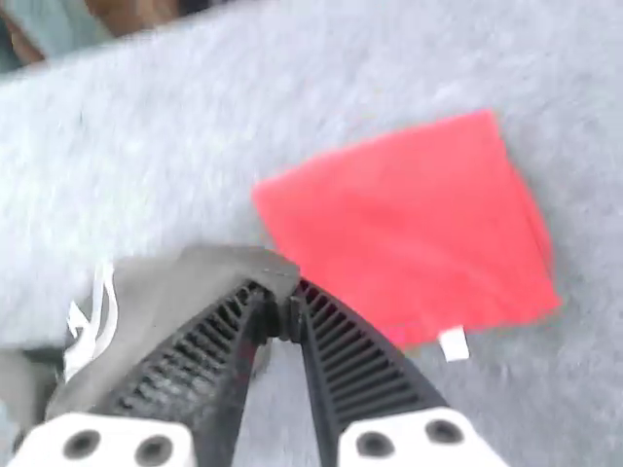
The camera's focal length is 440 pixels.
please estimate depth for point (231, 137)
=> Point (231, 137) sits about 38.3cm away.
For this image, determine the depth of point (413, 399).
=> 8.8cm or so.
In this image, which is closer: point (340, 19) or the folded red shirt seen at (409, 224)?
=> The folded red shirt seen at (409, 224) sits closer.
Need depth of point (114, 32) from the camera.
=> Estimated at 102.4cm.
